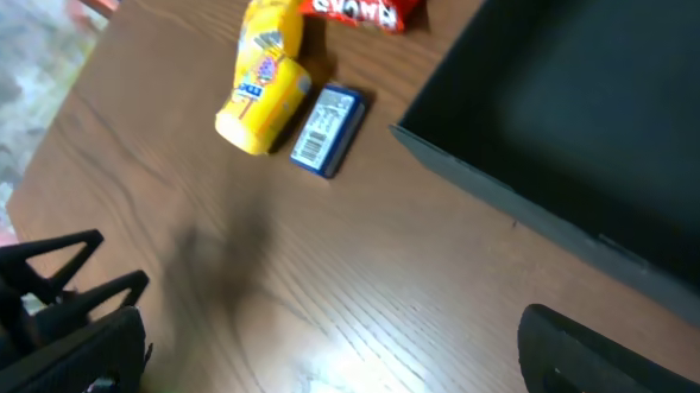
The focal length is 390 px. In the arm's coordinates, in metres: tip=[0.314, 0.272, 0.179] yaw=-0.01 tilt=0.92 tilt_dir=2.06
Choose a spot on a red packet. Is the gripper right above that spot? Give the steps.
Red packet: at (374, 5)
Spot straight below the gripper: (481, 335)
Offset right in the picture ≈ -0.044 m
Offset up in the picture ≈ 0.257 m
Picture right, in the arm's axes = (cos(yaw), sin(yaw)) = (cos(-0.01), sin(-0.01)) = (1.000, -0.010)
Picture up, in the arm's axes = (-sin(yaw), cos(yaw)) = (0.010, 1.000)
Move = offset right × picture right + offset up × picture up = -0.044 × (1.000, -0.010) + 0.257 × (0.010, 1.000) = (-0.041, 0.257) m
Target = tip + move = (0.314, 0.272) + (-0.041, 0.257) = (0.273, 0.529) m
Length of the move = √((-0.041)² + 0.257²) = 0.260 m
Lined up (within 0.02 m)? 0.260 ≥ 0.02, so no
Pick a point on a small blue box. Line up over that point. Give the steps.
Small blue box: at (330, 127)
Spot straight below the gripper: (481, 335)
Offset right in the picture ≈ -0.096 m
Offset up in the picture ≈ 0.166 m
Picture right, in the arm's axes = (cos(yaw), sin(yaw)) = (cos(-0.01), sin(-0.01)) = (1.000, -0.010)
Picture up, in the arm's axes = (-sin(yaw), cos(yaw)) = (0.010, 1.000)
Move = offset right × picture right + offset up × picture up = -0.096 × (1.000, -0.010) + 0.166 × (0.010, 1.000) = (-0.094, 0.167) m
Target = tip + move = (0.314, 0.272) + (-0.094, 0.167) = (0.220, 0.439) m
Length of the move = √((-0.094)² + 0.167²) = 0.192 m
Lined up already (within 0.02 m)? 0.192 ≥ 0.02, so no
